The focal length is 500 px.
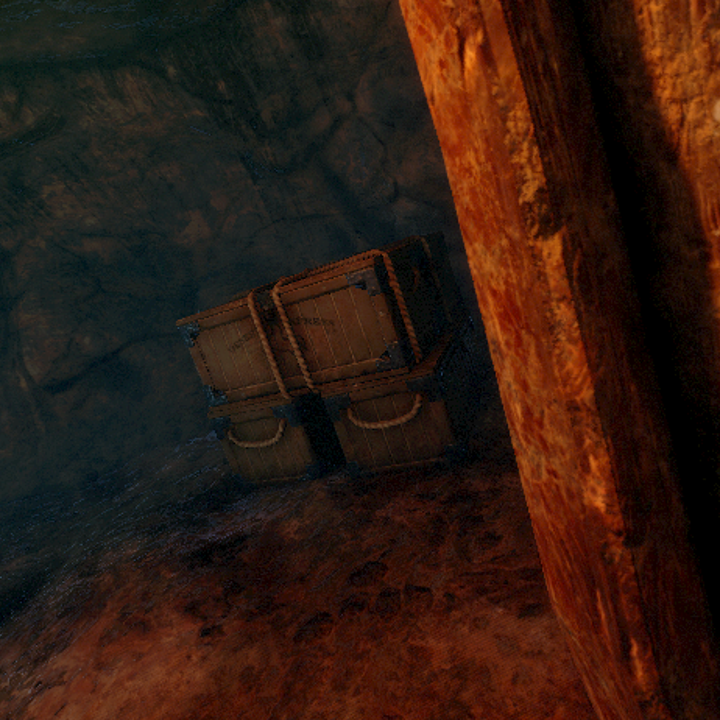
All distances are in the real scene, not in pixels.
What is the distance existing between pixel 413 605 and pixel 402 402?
1.55m

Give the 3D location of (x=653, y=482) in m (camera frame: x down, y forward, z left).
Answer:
(0.17, 0.70, -0.42)

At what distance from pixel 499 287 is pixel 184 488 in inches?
216

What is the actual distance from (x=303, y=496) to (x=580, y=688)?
2.59 meters

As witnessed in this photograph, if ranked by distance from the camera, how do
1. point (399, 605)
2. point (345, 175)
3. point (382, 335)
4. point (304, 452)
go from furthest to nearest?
point (345, 175)
point (304, 452)
point (382, 335)
point (399, 605)

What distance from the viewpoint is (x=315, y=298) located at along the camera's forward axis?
389 centimetres

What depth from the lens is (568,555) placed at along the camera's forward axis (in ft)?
2.64

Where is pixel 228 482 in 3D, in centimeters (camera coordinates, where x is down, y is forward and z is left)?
(124, 535, 134)

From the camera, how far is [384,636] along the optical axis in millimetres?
2526

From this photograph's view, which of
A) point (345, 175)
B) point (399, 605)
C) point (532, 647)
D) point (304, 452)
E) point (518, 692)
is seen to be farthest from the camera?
point (345, 175)

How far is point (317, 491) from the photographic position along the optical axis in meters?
4.20

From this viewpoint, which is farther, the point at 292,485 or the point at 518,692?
the point at 292,485

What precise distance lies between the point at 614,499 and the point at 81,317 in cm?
857

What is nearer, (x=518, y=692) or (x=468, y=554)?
(x=518, y=692)

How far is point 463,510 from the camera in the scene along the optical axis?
330cm

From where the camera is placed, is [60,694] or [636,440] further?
[60,694]

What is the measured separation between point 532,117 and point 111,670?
11.0 feet

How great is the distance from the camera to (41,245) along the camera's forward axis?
7833 millimetres

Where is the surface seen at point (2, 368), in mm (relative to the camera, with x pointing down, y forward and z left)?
(85, 7704, 5269)

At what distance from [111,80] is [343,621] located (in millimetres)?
6942

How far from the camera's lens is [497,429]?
4.17 meters

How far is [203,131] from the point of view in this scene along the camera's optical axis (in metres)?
7.19

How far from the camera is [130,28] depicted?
18.8 feet
